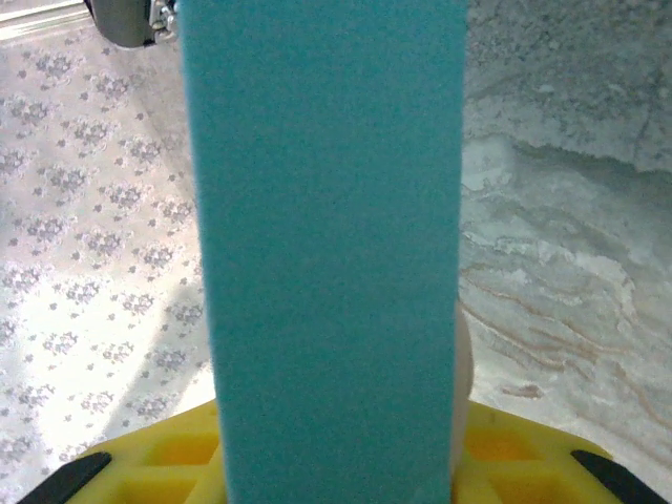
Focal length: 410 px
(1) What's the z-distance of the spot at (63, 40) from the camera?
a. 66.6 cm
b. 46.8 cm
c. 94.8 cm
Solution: a. 66.6 cm
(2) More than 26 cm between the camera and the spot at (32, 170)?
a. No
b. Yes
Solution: b. Yes
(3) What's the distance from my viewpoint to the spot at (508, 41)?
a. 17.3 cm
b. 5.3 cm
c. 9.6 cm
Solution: c. 9.6 cm
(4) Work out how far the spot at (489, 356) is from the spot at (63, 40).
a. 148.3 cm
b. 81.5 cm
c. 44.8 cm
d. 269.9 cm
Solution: b. 81.5 cm
